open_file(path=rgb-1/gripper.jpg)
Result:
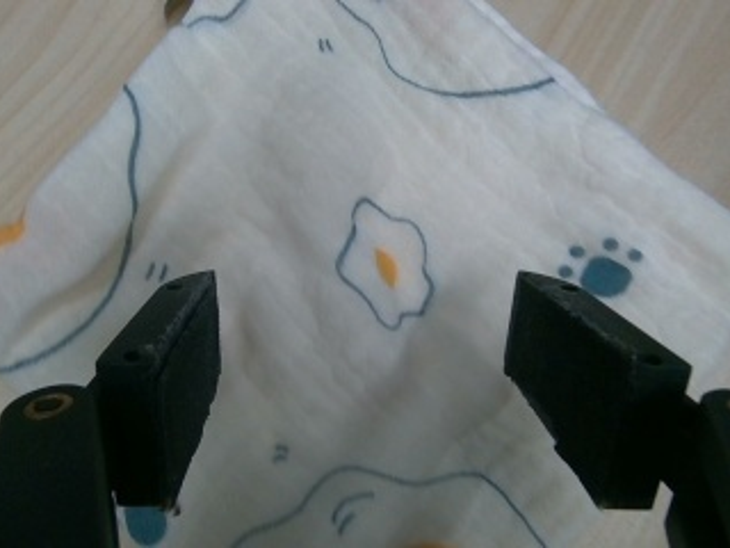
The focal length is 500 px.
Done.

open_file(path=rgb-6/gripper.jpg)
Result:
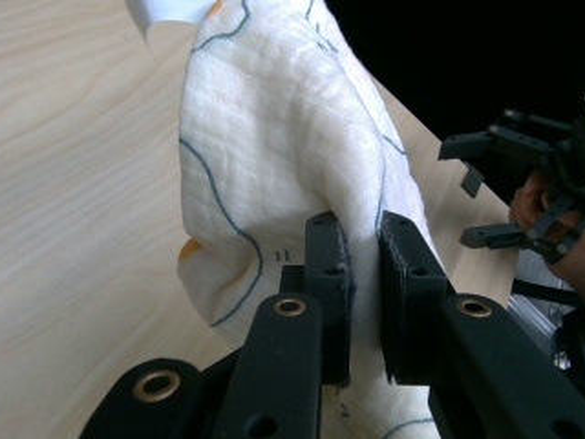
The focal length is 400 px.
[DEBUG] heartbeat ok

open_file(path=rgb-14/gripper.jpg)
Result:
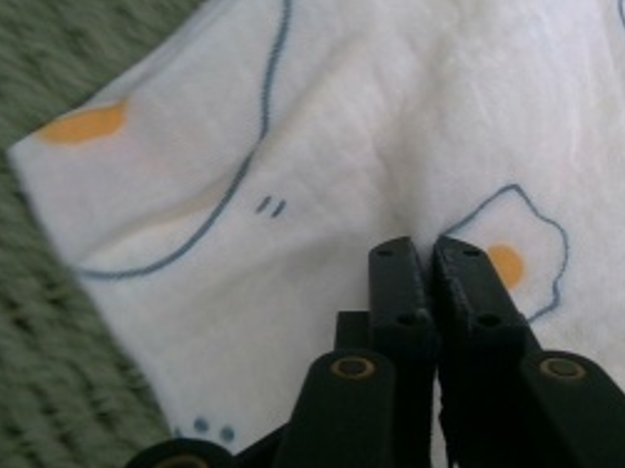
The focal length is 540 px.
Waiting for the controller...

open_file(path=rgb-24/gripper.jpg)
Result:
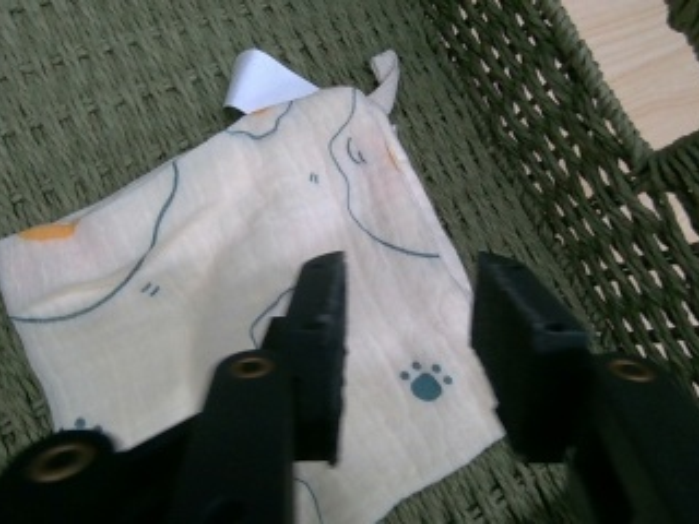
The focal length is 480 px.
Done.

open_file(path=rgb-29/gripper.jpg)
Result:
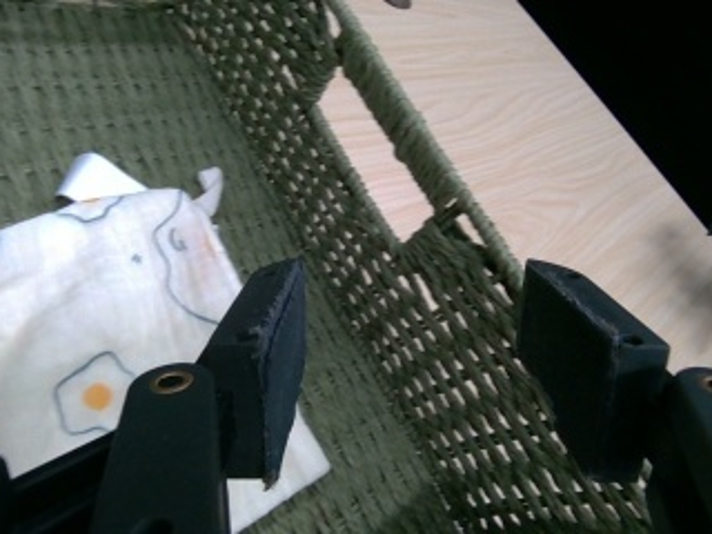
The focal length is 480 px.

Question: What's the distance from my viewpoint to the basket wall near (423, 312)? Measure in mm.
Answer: 213 mm.

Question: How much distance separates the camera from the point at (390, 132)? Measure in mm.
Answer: 192 mm.

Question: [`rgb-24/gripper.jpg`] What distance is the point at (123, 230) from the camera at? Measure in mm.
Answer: 160 mm.

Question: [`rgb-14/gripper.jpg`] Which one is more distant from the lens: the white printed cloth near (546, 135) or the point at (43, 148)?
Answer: The point at (43, 148).

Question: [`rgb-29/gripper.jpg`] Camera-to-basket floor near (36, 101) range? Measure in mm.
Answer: 246 mm.

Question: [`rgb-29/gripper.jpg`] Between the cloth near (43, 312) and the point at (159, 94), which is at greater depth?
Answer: The point at (159, 94).

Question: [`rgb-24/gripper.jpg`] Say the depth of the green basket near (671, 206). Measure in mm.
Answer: 149 mm.

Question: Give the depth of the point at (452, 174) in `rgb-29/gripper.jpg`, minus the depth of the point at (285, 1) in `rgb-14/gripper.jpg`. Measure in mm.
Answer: 66 mm.

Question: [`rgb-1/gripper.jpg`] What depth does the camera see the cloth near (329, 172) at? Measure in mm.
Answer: 134 mm.

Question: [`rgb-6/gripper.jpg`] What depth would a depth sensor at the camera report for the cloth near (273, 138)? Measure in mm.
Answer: 111 mm.

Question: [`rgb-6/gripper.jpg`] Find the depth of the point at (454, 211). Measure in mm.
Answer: 390 mm.

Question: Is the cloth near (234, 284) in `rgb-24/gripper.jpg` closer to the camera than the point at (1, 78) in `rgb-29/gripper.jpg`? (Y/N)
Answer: Y.

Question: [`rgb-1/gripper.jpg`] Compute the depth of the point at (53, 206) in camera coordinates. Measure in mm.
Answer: 121 mm.

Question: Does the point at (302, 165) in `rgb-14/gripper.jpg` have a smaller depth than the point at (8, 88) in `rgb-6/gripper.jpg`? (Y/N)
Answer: Y.

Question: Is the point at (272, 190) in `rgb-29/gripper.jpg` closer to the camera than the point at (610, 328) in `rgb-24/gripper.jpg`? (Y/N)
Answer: N.

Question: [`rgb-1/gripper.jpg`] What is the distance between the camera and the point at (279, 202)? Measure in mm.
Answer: 131 mm.

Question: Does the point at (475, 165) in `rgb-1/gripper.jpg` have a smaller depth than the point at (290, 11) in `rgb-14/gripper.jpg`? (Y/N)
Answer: N.

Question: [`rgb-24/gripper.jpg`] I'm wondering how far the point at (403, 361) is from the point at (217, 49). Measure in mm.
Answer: 153 mm.

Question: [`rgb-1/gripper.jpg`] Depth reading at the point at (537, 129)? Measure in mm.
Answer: 134 mm.

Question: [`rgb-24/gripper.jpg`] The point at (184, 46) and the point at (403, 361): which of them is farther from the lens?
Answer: The point at (184, 46).

